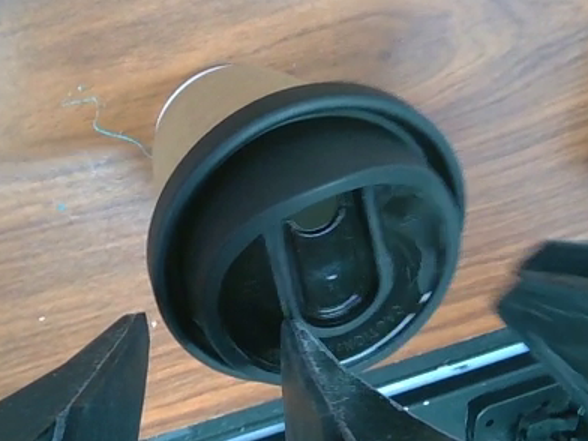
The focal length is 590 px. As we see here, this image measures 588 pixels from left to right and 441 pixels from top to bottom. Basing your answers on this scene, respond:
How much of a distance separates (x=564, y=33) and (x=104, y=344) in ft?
0.803

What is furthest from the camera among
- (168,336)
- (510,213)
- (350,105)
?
(510,213)

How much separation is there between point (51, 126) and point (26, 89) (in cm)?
1.6

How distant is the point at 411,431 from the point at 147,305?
19.3 centimetres

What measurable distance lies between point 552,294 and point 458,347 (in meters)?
0.214

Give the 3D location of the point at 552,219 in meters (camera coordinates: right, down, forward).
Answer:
(0.137, 0.000, 0.322)

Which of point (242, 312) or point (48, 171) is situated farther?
point (48, 171)

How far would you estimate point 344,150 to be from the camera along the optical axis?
138 millimetres

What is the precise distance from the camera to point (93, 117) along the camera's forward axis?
0.212 m

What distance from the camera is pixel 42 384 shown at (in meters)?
0.094

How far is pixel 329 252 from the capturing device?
155 millimetres

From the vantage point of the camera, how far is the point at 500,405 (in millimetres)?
372

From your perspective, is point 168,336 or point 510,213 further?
point 510,213

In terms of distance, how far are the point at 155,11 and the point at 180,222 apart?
10.0 centimetres

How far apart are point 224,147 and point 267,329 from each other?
1.96 inches

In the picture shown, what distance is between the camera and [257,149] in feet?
0.460

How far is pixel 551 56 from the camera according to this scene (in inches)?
10.72

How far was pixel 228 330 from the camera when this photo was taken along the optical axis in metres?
0.145

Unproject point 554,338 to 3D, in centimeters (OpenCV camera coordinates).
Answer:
(6.3, 2.9, 14.6)

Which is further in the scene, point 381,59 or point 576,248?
point 381,59

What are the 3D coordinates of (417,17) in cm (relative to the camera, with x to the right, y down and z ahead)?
(4.9, -8.1, 24.0)

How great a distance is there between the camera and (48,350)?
0.250m

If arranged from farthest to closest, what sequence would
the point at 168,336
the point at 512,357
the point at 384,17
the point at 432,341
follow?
the point at 512,357 → the point at 432,341 → the point at 168,336 → the point at 384,17
